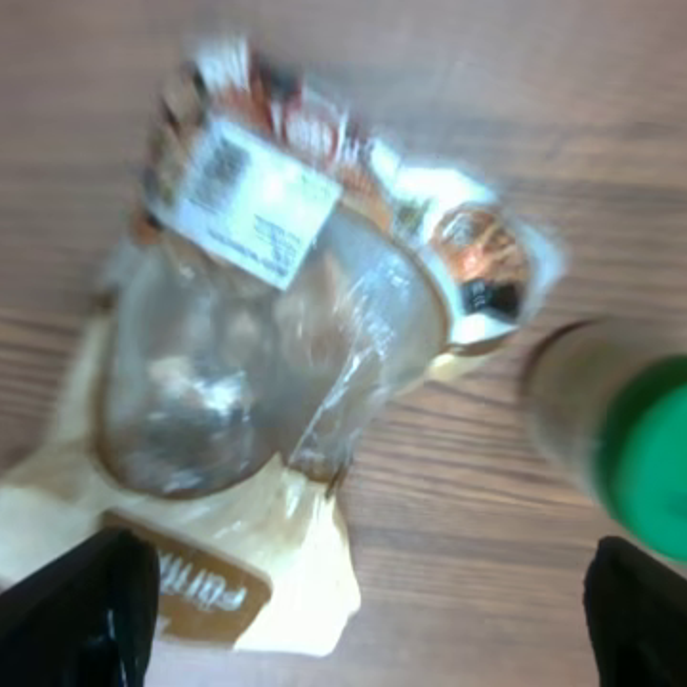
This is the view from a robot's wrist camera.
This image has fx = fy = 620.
Prompt: If I push the green-lidded jar from its right side, will it move away from the centre or toward the centre of the photo?
Response: toward the centre

Prompt: Should a centred tool travel towards or away from the left side of the frame to grab the green-lidded jar?
Response: away from

